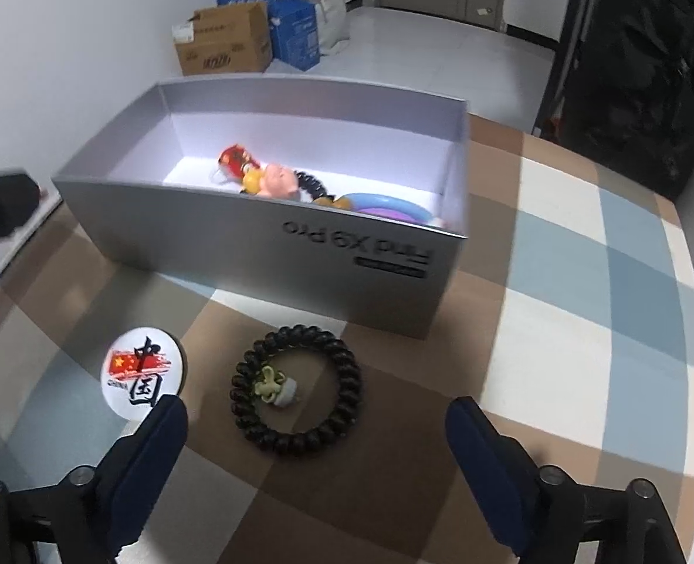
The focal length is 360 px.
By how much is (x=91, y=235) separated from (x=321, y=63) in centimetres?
140.3

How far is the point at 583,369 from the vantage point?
0.449 ft

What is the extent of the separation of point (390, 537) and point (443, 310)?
0.096 meters

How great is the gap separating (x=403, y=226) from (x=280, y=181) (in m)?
0.094

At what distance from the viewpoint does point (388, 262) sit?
0.115 m

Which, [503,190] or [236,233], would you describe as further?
[503,190]

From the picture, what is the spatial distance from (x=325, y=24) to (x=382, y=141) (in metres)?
1.391

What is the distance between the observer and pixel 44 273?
168mm

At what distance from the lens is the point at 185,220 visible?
0.125 m

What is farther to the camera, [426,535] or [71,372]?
[71,372]

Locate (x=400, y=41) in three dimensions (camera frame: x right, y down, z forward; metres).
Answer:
(0.276, -1.150, 1.450)

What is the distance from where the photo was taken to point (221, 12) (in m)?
0.855

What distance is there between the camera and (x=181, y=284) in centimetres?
16.4

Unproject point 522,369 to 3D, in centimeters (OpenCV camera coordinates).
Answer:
(7.6, 3.6, 13.9)

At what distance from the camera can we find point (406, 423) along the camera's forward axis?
0.418 ft

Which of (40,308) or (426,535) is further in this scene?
(40,308)

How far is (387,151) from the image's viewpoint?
187 mm

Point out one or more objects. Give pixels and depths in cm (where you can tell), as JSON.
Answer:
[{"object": "black coil hair tie", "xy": [296, 390]}, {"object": "checked cloth", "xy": [574, 274], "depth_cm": 16.8}, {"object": "box", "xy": [251, 239], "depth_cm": 12.4}]
